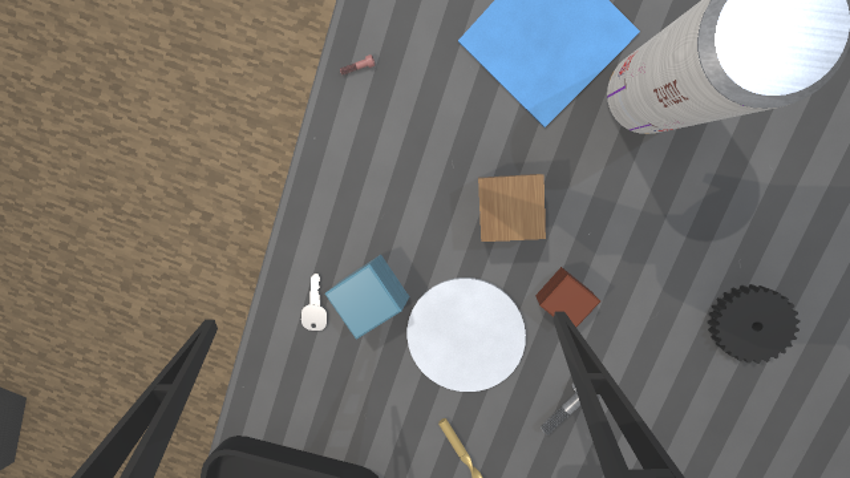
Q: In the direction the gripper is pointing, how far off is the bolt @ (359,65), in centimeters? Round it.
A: Approximately 22 cm.
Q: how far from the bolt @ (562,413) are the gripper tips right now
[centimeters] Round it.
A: Approximately 23 cm.
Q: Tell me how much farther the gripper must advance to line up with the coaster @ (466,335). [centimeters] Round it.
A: Approximately 13 cm.
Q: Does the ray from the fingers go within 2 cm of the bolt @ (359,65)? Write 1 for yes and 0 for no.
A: 0
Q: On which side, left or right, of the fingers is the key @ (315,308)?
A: Left.
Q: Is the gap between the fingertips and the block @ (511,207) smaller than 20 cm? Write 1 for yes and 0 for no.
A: 1
